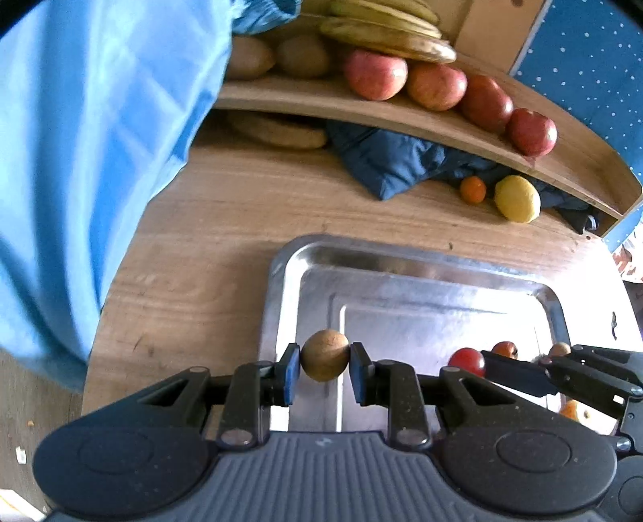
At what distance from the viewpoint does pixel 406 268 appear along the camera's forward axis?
0.773ft

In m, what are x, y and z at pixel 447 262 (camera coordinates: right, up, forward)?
(0.104, 0.013, 0.236)

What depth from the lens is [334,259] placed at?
0.746 ft

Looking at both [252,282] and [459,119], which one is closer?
[252,282]

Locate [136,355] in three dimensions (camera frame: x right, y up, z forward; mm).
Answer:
(-127, -53, 168)

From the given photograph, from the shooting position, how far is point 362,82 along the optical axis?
23.4 centimetres

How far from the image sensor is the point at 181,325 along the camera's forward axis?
0.186 metres

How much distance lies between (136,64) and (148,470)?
0.247 m

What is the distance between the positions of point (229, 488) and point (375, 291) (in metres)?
0.194

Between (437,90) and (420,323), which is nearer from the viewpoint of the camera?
(420,323)

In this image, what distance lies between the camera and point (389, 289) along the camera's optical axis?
0.752 feet

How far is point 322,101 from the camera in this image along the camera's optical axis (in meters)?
0.244

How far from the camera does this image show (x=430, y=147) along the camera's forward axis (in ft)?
0.903

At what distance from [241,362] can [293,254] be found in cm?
8.4

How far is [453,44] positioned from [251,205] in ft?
1.037

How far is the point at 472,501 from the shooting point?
0.126ft

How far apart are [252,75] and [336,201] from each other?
156mm

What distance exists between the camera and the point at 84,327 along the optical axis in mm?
153

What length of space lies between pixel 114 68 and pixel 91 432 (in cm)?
22.7

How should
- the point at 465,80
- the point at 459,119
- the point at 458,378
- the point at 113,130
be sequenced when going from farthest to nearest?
the point at 459,119
the point at 465,80
the point at 113,130
the point at 458,378

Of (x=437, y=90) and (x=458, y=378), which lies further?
(x=437, y=90)

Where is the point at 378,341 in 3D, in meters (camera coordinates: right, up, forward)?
(0.039, -0.046, 0.207)

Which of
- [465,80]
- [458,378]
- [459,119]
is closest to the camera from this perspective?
[458,378]
